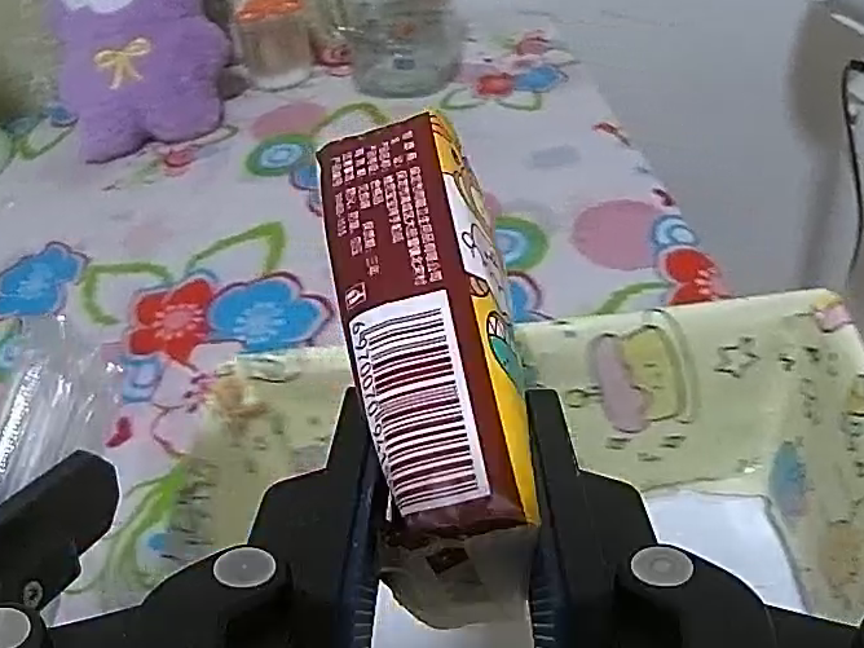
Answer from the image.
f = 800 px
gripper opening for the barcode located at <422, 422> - 13 mm
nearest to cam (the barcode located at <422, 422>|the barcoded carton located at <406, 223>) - The barcode
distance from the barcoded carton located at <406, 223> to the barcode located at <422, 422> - 33 mm
